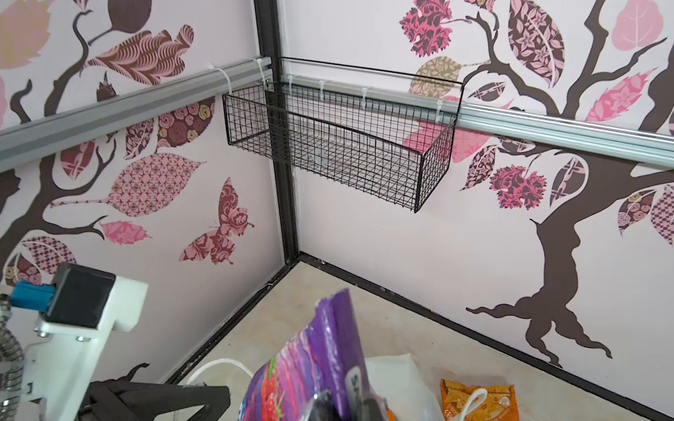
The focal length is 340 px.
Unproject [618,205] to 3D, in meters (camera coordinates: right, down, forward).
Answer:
(0.423, -0.006, 0.498)

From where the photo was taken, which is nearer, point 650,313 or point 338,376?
point 338,376

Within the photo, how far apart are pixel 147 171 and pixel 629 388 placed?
91.1cm

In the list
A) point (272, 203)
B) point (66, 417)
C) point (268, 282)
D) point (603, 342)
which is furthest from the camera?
point (268, 282)

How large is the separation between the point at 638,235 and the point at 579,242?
0.247ft

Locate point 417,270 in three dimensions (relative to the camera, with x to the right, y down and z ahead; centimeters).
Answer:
(17.9, 12.4, 74.4)

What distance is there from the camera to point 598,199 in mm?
509

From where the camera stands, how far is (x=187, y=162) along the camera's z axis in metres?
0.597

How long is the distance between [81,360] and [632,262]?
0.695 meters

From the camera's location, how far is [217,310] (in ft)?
2.482

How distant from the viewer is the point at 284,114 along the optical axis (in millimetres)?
692

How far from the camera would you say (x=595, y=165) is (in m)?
0.492

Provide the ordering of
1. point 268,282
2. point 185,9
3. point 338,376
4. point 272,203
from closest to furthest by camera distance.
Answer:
1. point 338,376
2. point 185,9
3. point 272,203
4. point 268,282

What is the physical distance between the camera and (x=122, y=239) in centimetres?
53.4

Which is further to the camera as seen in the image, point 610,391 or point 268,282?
point 268,282

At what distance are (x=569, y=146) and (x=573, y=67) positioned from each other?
9.9cm

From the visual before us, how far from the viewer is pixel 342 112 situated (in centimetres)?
63.8

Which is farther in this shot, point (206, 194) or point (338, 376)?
point (206, 194)

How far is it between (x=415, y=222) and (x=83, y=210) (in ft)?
1.844

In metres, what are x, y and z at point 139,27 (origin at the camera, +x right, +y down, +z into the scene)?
(-0.270, -0.234, 0.477)

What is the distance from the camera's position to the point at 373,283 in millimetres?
823

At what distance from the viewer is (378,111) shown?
0.597m

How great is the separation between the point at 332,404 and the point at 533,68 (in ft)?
1.746
